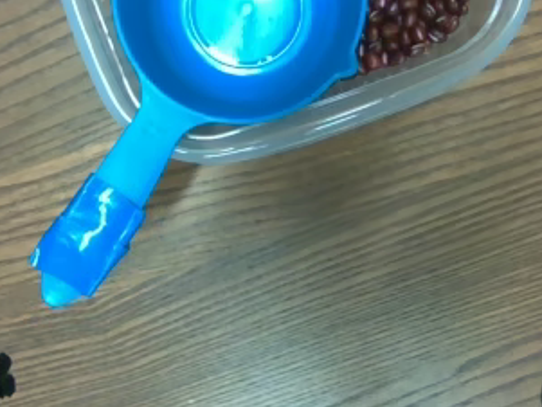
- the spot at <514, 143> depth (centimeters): 27.7
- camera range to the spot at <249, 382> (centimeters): 30.9
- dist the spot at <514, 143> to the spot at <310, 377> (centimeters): 15.5
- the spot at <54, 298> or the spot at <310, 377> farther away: spot at <310, 377>
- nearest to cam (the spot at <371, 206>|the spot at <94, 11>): spot at <94, 11>
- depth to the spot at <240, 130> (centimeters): 20.8
